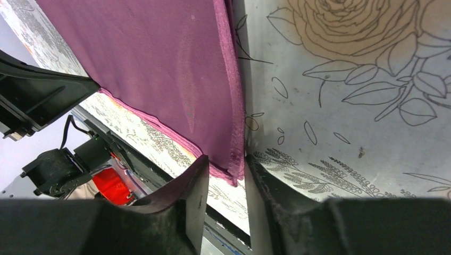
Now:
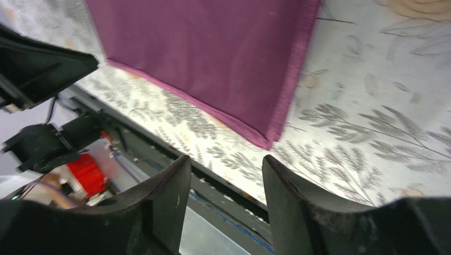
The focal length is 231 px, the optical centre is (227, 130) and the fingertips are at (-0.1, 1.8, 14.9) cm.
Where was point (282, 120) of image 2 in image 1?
[239, 159]
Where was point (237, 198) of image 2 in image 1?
[229, 227]
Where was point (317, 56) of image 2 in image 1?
[250, 98]
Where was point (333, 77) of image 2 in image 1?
[272, 121]
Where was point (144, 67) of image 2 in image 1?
[120, 97]
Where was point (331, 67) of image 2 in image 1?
[266, 110]
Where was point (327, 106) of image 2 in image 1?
[276, 151]
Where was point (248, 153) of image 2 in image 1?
[223, 187]
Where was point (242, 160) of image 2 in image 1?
[220, 193]
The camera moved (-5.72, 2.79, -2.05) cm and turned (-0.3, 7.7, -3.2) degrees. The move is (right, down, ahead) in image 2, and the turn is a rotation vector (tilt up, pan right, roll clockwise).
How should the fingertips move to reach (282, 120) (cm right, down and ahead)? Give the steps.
Same point in image 1: (239, 159)
Lens distortion: small
Corrected for the turn = (239, 159) rotated by (0.3, -7.7, 3.2) degrees = (206, 158)
Parallax in x = 206 - 282 = -76 px
Pixels from centre = 206 - 227 = -21 px
Depth = (focal length · move right - pixels from centre · move ahead) / parallax = (231 · (-5.72) - (-21) · (-2.05)) / (-76) = (-1321.32 - 43.05) / (-76) = -1364.37 / (-76) = 18.0 cm
Right of the camera = (x - centre x) · depth / focal length = (282 - 227) · 18.0 / 231 = 4.3 cm
Down from the camera = (y - centre y) · depth / focal length = (120 - 130) · 18.0 / 231 = -0.8 cm
From the fingertips = (right, down, depth) - fingertips = (4.3, -0.8, 18.0) - (-0.1, 1.8, 14.9) = (4.4, -2.6, 3.1) cm
Would the fingertips close on that exact spot? no
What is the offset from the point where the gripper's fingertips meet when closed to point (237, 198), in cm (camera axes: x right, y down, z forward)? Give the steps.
Same point in image 1: (229, 227)
Lens distortion: small
Corrected for the turn = (229, 227) rotated by (0.3, -7.7, 3.2) degrees = (192, 226)
Parallax in x = 192 - 237 = -45 px
Pixels from centre = 192 - 227 = -35 px
Depth = (focal length · move right - pixels from centre · move ahead) / parallax = (231 · (-5.72) - (-35) · (-2.05)) / (-45) = (-1321.32 - 71.75) / (-45) = -1393.07 / (-45) = 31.0 cm
Right of the camera = (x - centre x) · depth / focal length = (237 - 227) · 31.0 / 231 = 1.3 cm
Down from the camera = (y - centre y) · depth / focal length = (198 - 130) · 31.0 / 231 = 9.1 cm
From the fingertips = (right, down, depth) - fingertips = (1.3, 9.1, 31.0) - (-0.1, 1.8, 14.9) = (1.4, 7.3, 16.1) cm
Would the fingertips close on that exact spot? no
